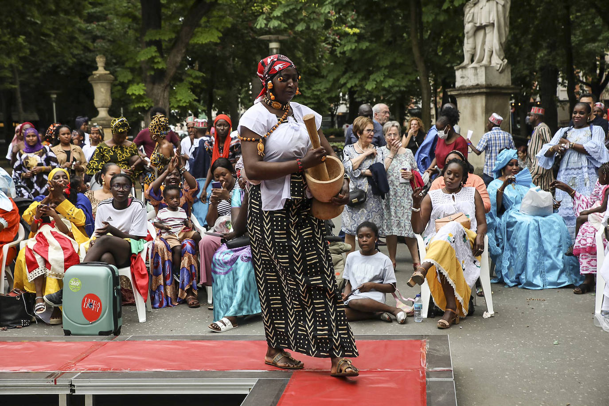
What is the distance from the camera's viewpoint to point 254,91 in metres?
25.7

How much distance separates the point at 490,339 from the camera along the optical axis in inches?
222

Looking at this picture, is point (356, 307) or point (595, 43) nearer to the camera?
point (356, 307)

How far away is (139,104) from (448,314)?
1304cm

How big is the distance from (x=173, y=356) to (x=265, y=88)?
2.08m

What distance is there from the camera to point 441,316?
6457 mm

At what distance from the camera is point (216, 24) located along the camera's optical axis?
18141mm

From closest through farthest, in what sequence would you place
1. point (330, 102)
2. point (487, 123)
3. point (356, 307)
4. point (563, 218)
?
1. point (356, 307)
2. point (563, 218)
3. point (487, 123)
4. point (330, 102)

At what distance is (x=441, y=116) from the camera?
28.2ft

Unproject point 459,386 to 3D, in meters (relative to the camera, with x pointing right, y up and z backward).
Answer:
(1.07, -1.27, -4.63)

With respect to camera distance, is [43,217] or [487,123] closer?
[43,217]

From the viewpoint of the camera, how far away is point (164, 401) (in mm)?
5332

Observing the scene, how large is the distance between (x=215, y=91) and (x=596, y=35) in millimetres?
14636

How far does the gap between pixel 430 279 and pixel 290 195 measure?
237 centimetres

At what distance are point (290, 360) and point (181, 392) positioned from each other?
2.44 ft

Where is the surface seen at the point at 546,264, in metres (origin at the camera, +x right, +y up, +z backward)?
(2.67, -0.68, -7.39)

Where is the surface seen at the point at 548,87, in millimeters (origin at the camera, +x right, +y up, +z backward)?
(8871, 4198, -24328)

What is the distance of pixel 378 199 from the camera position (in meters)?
7.99

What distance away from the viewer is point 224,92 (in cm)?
2781

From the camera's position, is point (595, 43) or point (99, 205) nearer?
point (99, 205)

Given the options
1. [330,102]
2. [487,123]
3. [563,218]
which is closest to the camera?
[563,218]

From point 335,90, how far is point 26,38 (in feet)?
39.2

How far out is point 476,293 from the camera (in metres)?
7.34
